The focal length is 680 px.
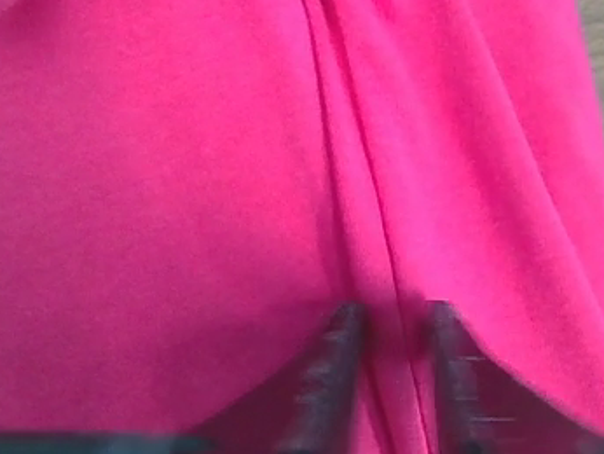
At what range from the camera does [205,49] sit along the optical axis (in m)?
0.146

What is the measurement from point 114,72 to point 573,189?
124 millimetres

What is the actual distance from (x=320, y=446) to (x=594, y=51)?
0.169 metres

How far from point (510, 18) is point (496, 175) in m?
0.044

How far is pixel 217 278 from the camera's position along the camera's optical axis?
5.69 inches

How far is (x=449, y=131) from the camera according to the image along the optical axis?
0.168 metres

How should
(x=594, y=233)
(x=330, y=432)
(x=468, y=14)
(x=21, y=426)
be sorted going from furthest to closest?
1. (x=594, y=233)
2. (x=468, y=14)
3. (x=21, y=426)
4. (x=330, y=432)

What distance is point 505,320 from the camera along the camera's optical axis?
175 millimetres

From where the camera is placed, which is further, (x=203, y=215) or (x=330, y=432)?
(x=203, y=215)

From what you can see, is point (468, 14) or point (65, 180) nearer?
point (65, 180)

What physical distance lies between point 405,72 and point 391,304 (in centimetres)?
5.6

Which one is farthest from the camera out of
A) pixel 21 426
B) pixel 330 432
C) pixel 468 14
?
pixel 468 14

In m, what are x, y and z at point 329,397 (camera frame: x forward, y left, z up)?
(0.091, -0.004, -0.023)

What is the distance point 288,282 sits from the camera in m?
0.152

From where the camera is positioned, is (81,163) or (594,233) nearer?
(81,163)

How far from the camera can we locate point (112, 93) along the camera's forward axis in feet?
0.450

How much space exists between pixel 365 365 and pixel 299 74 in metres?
0.069

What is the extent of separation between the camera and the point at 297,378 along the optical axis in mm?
99

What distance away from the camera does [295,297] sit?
0.500 feet

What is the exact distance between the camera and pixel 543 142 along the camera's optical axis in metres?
0.181

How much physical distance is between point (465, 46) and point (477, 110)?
0.016 metres

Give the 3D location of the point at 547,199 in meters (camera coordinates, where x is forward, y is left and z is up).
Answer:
(0.172, -0.065, 0.008)

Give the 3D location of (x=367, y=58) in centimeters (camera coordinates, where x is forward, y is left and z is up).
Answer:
(15.9, -1.5, 4.0)
